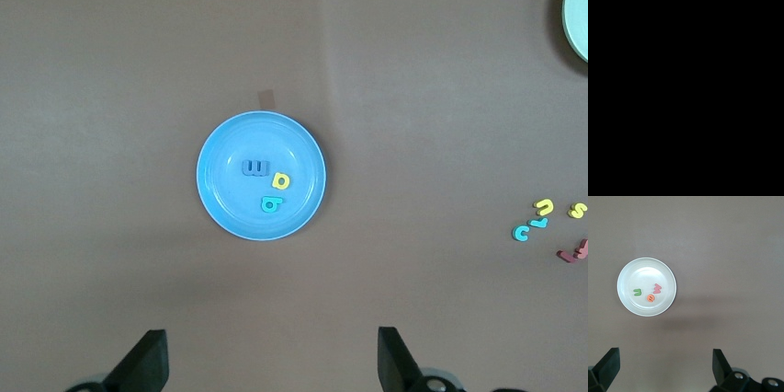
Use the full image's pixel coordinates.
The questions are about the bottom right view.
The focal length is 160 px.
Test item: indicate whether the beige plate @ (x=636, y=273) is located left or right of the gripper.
left
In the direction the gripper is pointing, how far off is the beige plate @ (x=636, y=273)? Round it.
around 15 in
